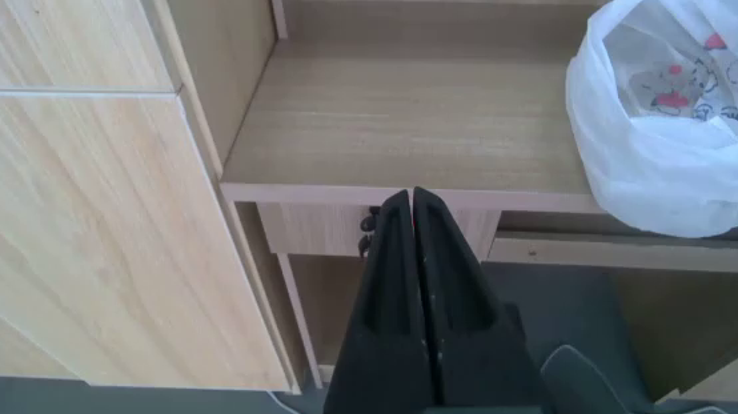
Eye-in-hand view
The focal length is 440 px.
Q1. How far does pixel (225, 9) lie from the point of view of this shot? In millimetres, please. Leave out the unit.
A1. 481

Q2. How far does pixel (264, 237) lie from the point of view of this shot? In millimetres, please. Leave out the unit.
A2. 616

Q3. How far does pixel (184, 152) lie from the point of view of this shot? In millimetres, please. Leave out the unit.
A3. 445

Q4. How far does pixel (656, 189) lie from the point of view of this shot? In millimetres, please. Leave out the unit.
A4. 413

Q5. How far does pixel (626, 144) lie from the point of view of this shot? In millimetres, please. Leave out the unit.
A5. 413

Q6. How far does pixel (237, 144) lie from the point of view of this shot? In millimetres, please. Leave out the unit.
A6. 523

